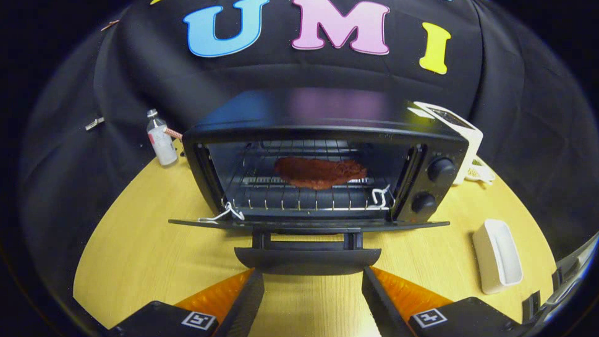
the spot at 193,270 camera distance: 22 centimeters.
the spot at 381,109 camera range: 23 centimeters.
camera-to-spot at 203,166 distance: 20 centimeters.
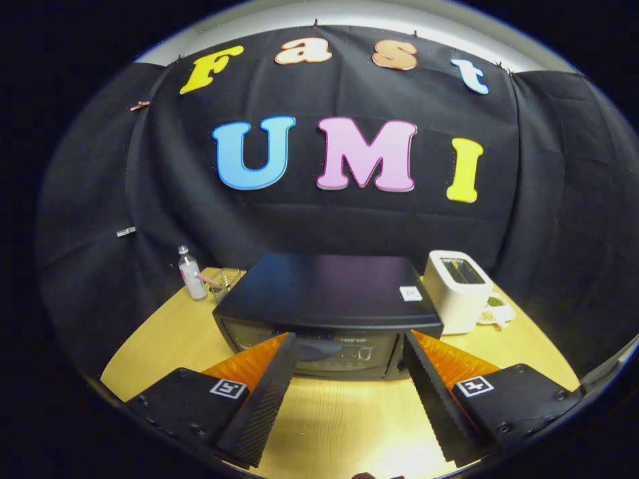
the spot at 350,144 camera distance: 73 centimeters.
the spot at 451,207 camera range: 77 centimeters.
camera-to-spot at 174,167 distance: 76 centimeters.
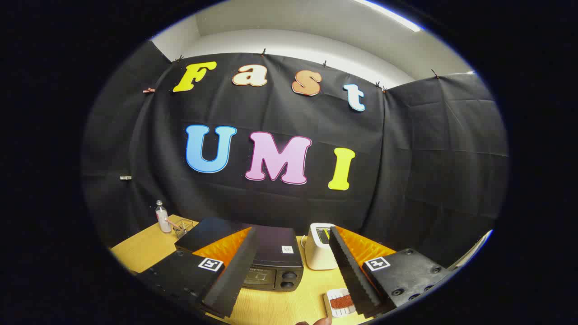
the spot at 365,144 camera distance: 98 centimeters.
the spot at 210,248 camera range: 9 centimeters.
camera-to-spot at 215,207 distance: 76 centimeters.
